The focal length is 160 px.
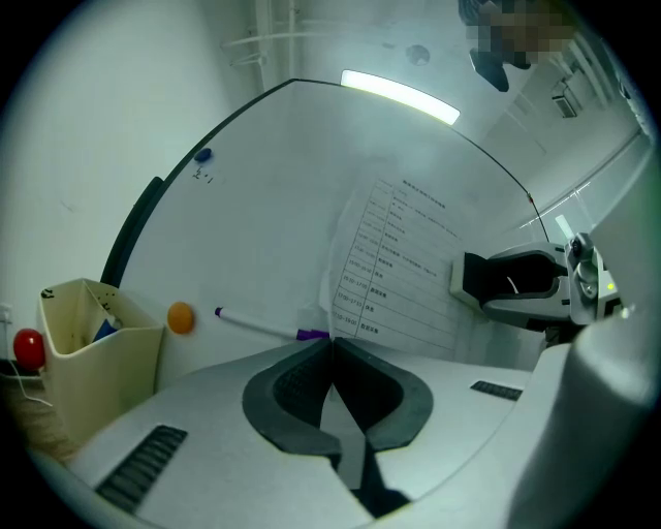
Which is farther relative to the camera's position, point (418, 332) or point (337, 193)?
point (337, 193)

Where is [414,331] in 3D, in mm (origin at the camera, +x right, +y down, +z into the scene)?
(84, 68, 138)

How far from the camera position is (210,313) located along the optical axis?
0.387 ft

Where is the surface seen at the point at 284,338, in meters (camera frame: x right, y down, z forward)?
(-0.039, 0.064, 0.122)

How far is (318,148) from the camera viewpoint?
20.5 cm

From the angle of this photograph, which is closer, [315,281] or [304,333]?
[304,333]

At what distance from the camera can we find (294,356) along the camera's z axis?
7.4 cm

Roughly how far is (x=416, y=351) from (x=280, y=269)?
15.6 centimetres

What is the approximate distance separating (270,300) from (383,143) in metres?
0.31

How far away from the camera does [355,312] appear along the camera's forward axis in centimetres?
13.7

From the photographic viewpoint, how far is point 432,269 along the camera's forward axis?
0.16 meters

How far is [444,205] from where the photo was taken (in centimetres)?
20.4

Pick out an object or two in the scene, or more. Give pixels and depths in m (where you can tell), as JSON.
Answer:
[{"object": "pale cup", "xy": [88, 341]}, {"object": "sheet", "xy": [403, 258], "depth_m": 0.161}, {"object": "purple pen", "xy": [258, 325], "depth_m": 0.121}]

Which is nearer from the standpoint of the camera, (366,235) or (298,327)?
(298,327)

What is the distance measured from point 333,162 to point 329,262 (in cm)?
14.8

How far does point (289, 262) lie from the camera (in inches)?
5.64

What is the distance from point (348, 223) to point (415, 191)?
0.13 metres

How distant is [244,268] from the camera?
13.6 centimetres
